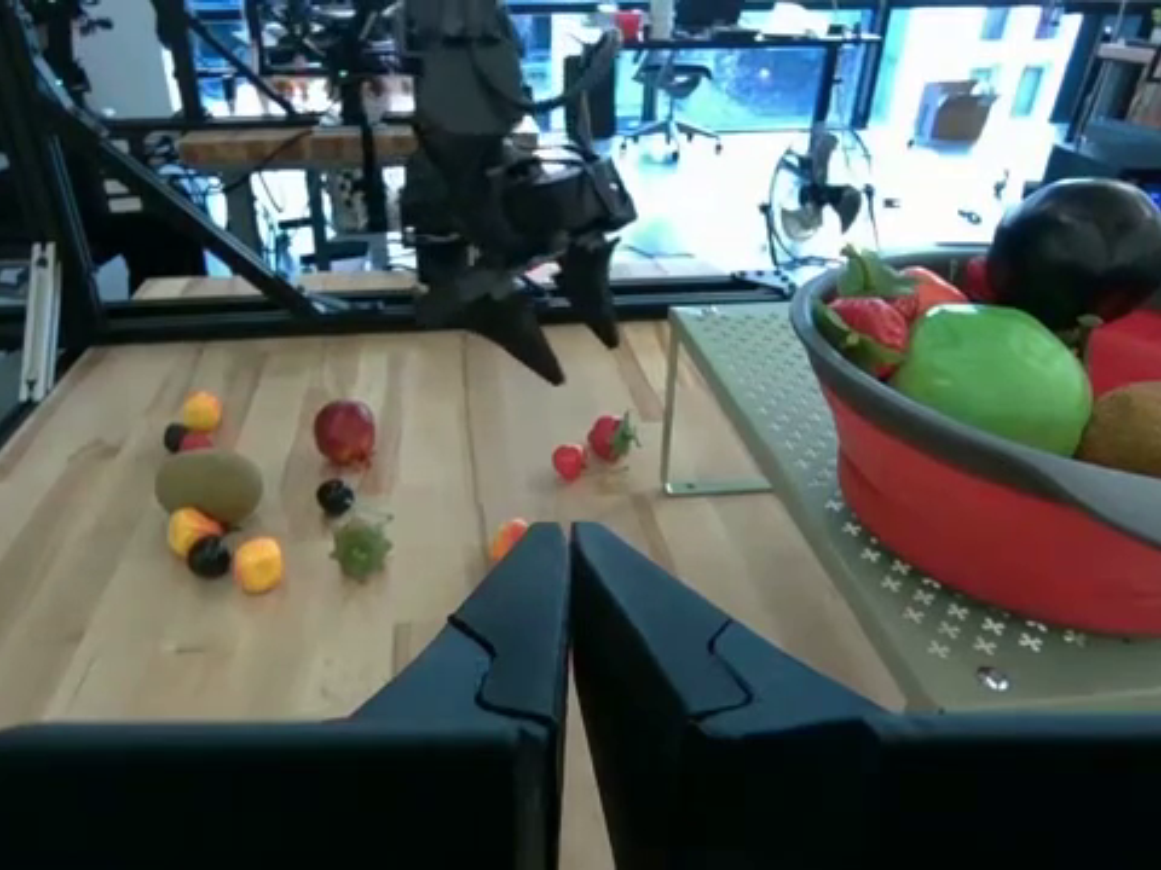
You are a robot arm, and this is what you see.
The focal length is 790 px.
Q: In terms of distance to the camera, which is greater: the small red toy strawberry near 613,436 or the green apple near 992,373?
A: The small red toy strawberry.
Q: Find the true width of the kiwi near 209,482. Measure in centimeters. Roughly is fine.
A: 4cm.
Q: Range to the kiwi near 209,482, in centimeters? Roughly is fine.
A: 51cm.
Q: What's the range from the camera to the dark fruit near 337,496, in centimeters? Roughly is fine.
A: 53cm.
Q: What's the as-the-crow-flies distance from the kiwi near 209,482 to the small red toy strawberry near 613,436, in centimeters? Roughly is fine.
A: 28cm.
